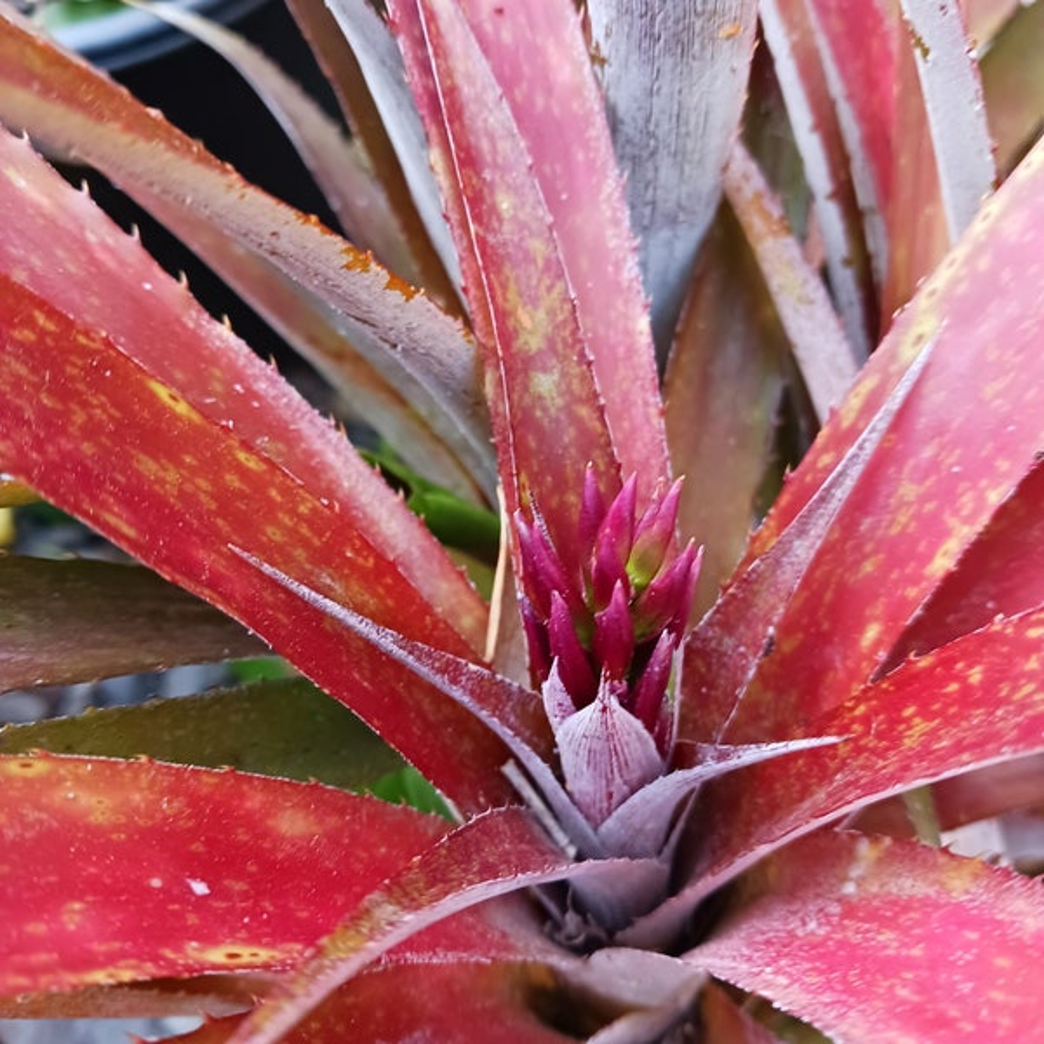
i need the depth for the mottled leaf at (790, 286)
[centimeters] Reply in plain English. The camera sees the mottled leaf at (790, 286) at a depth of 50.2 cm.
